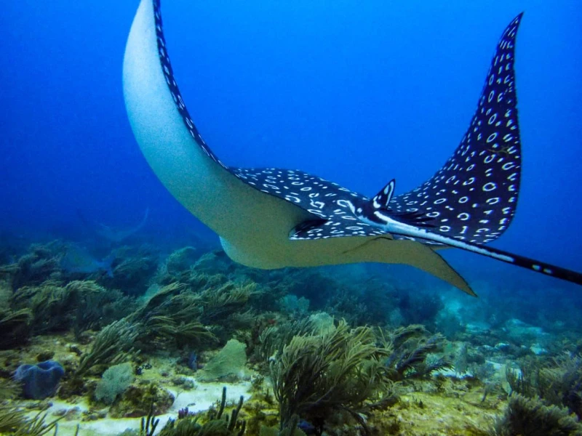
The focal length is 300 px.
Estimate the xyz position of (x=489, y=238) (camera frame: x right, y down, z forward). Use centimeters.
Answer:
(182, 19, 270)

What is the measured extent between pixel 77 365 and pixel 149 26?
318 cm

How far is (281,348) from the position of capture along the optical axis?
3578 mm

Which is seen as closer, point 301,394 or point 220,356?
point 301,394

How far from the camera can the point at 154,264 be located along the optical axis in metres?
9.89

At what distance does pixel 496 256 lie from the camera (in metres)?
1.45

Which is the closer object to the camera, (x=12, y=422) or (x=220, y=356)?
(x=12, y=422)

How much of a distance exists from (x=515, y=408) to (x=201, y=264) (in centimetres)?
846

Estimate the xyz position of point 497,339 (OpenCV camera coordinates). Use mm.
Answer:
(5849, 3444, 8344)

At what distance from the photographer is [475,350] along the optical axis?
6.75 m

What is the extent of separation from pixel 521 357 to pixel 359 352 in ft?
19.5

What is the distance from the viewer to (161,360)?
3.33m

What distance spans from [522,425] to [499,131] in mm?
2982

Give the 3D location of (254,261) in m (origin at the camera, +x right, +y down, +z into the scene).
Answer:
(-0.49, 0.59, 4.02)

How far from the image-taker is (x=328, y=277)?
33.1ft

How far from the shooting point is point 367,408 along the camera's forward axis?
2336 mm

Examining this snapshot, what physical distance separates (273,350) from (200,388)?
1.04 metres

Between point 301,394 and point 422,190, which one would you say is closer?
point 301,394

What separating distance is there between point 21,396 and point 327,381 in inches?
96.9

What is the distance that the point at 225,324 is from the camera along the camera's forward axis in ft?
14.4

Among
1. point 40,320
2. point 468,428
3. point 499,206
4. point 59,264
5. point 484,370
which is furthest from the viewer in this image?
point 59,264

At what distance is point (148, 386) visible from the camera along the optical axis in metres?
2.56

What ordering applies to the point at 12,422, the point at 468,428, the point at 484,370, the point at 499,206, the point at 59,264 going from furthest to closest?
1. the point at 59,264
2. the point at 484,370
3. the point at 499,206
4. the point at 468,428
5. the point at 12,422
